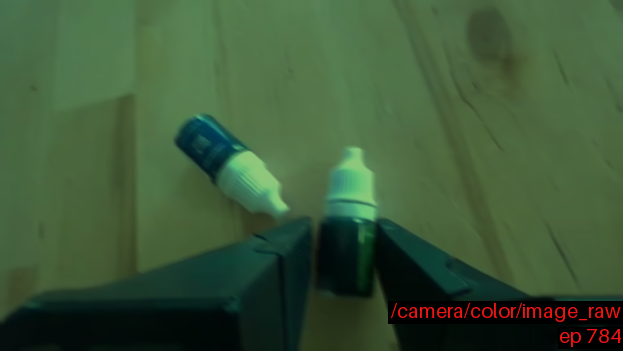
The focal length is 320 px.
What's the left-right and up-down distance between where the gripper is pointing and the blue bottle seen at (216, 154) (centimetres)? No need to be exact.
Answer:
Left 5 centimeters, up 2 centimeters
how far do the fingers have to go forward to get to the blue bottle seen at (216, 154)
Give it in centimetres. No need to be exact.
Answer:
1 centimeter
